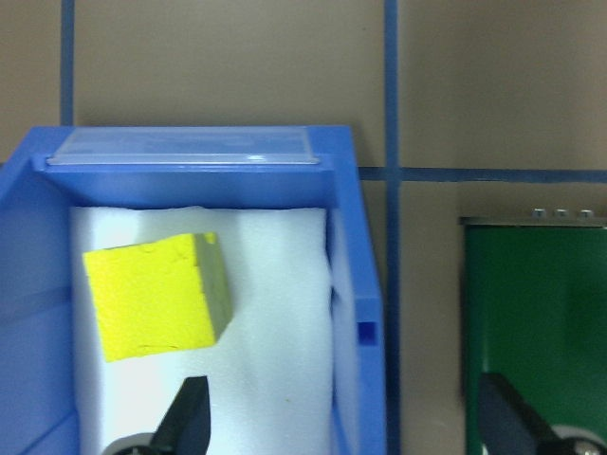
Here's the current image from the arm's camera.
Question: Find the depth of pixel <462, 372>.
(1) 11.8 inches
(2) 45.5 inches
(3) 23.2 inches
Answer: 1

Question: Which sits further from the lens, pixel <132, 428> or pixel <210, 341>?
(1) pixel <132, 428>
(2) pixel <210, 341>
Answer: 1

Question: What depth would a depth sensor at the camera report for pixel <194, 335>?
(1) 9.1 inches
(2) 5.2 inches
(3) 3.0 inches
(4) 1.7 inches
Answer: 1

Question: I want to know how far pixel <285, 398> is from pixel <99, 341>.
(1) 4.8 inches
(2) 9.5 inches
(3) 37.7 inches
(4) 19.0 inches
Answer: 1

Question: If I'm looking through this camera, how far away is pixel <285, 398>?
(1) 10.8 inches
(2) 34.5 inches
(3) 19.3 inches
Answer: 1

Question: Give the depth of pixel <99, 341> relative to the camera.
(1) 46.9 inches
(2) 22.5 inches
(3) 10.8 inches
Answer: 3

